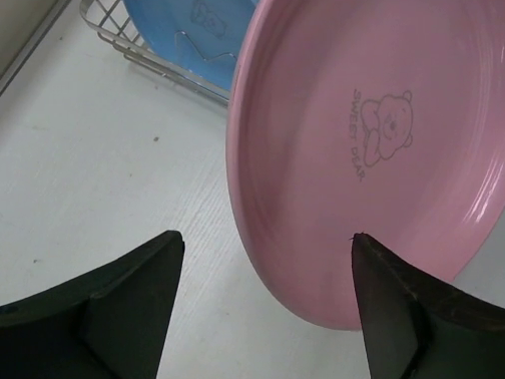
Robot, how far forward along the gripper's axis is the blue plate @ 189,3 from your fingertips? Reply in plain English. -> About 12.8 inches, forward only.
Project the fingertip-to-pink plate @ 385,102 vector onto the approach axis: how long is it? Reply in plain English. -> 3.1 inches in the pointing direction.
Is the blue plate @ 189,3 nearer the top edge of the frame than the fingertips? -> Yes.
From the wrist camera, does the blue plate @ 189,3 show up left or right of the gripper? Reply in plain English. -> That's left.
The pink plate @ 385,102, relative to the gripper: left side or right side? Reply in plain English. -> Pretty sure it's right.
